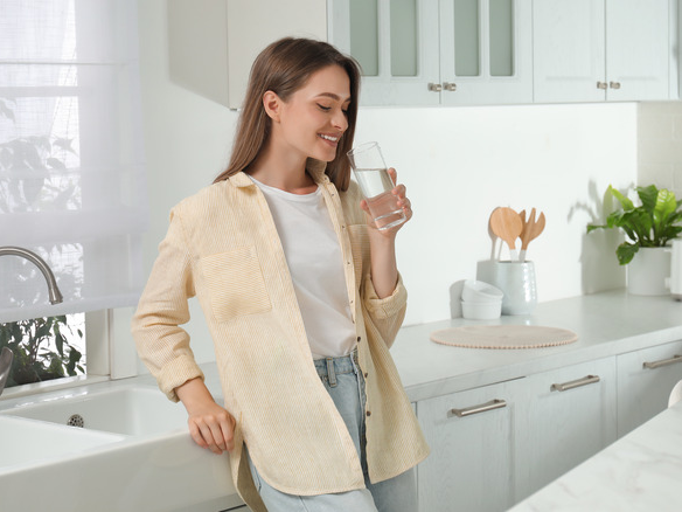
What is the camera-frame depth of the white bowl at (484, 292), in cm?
332.8
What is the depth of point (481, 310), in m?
3.295
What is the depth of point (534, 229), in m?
3.461
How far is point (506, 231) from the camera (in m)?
3.436
